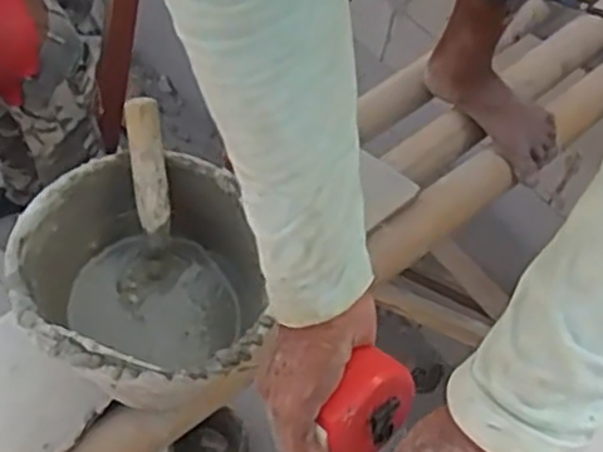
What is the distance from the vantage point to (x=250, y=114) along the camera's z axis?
1.388ft

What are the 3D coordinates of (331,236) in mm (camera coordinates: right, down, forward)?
(17, 6, 467)

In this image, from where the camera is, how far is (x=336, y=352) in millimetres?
480

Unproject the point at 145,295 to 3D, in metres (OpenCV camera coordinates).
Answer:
(-0.158, 0.071, 0.790)

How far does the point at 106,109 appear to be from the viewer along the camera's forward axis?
8.496 feet

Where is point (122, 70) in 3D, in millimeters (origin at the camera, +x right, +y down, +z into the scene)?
(-608, -526, 2649)

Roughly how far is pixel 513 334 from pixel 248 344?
0.33 metres

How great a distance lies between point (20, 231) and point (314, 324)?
35.1 cm

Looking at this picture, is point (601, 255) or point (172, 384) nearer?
point (601, 255)

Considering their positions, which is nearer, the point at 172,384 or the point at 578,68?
the point at 172,384

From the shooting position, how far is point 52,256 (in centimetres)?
75.3

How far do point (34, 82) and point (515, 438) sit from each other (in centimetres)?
210.2

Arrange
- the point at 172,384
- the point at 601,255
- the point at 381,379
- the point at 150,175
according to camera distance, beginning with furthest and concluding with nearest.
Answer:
the point at 150,175
the point at 172,384
the point at 381,379
the point at 601,255

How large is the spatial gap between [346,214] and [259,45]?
11.9cm

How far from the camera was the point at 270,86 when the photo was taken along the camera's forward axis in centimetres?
41.1

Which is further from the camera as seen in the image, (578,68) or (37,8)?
(37,8)

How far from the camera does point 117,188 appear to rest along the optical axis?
2.609 ft

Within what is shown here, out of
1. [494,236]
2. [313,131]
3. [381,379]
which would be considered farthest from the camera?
[494,236]

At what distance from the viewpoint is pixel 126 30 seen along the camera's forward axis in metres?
2.59

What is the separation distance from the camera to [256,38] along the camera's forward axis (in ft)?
1.31

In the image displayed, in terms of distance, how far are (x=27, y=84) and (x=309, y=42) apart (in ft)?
6.54

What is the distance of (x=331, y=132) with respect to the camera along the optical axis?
0.45 metres

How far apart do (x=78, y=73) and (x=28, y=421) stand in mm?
1736
